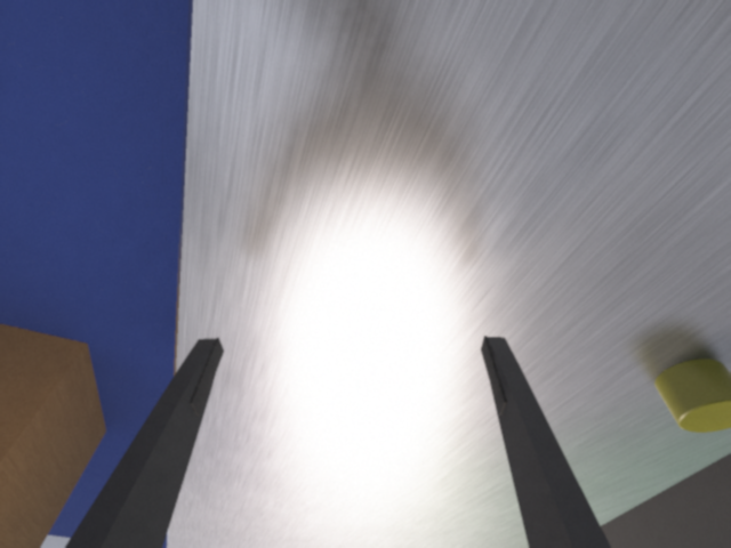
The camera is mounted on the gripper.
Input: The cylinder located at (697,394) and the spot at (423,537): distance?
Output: Estimated: 36.4 cm.
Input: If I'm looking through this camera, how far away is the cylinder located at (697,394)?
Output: That's 19.2 cm.
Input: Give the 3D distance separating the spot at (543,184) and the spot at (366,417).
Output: I'd say 18.9 cm.
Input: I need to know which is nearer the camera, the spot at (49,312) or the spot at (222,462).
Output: The spot at (222,462), by the look of it.
